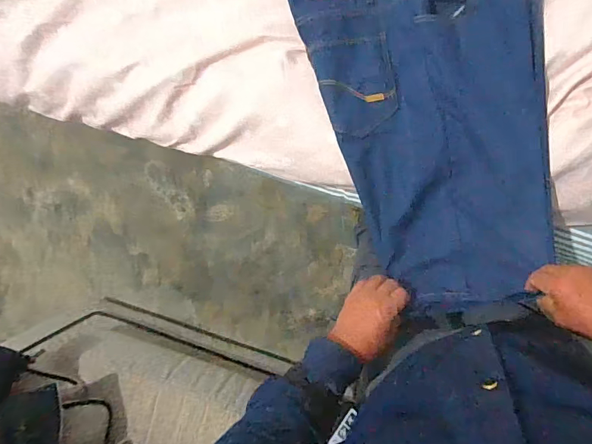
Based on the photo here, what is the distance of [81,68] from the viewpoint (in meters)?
0.817

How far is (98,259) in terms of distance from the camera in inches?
66.30

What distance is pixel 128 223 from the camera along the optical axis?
61.56 inches

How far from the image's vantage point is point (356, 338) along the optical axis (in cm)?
57.0

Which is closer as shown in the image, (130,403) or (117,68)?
(117,68)

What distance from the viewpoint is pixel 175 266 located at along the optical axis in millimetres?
1552

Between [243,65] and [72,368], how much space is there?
0.909 meters

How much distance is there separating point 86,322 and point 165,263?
28.5 centimetres

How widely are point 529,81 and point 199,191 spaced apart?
1200 millimetres

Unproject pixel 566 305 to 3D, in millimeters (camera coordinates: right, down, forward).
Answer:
(338, 105, 479)

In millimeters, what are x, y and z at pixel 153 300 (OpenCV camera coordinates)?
(-503, 279, 1635)

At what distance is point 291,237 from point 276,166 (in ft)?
2.306

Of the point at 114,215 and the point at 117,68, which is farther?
the point at 114,215

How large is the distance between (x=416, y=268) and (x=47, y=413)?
95.8 cm

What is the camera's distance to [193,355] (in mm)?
1270

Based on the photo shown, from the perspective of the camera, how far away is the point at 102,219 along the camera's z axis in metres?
1.578

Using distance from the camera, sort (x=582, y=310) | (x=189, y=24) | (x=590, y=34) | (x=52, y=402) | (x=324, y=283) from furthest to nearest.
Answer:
1. (x=324, y=283)
2. (x=52, y=402)
3. (x=189, y=24)
4. (x=590, y=34)
5. (x=582, y=310)

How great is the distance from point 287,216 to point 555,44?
3.203 ft

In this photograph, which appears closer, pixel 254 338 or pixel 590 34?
pixel 590 34

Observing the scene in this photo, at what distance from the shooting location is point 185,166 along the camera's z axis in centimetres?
151.9

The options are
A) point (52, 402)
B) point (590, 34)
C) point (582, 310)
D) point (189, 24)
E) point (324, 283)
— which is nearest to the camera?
point (582, 310)

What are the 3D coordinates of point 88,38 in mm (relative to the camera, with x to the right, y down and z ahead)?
(-376, -341, 801)

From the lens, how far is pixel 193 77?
2.481ft
